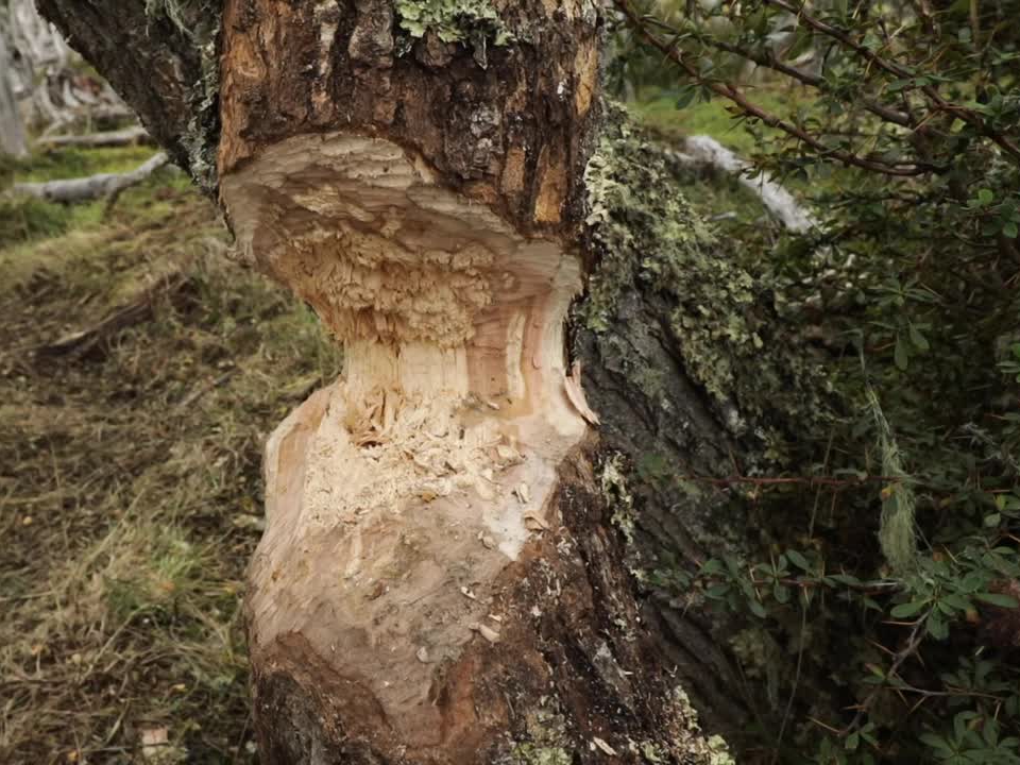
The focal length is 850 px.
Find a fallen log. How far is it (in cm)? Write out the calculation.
Position in the image: (91, 184)
Opposite edges: (15, 192), (167, 160)
Size in pixels = √((167 - 15)² + (192 - 160)²) = 155 px
Real size ≈ 82.9 cm
Depth = focal length · real size / size in pixels = 850 · 82.9 / 155 = 454.6 cm
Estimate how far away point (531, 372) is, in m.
1.166
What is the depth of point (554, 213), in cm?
101.6
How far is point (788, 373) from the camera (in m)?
1.392
